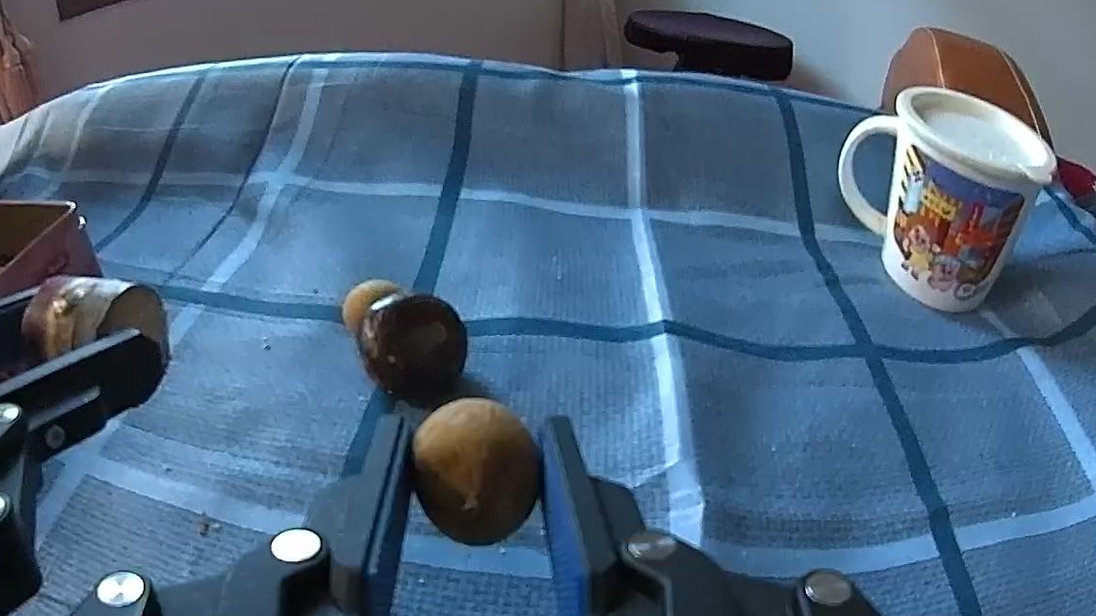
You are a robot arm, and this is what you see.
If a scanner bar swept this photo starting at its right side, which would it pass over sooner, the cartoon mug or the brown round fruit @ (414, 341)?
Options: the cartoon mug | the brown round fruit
the cartoon mug
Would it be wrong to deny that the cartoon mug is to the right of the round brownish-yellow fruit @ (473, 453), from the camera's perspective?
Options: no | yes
yes
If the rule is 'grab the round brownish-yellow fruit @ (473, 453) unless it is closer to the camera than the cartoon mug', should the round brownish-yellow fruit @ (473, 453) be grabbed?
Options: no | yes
no
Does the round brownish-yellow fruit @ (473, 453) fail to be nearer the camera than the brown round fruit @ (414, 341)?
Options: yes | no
no
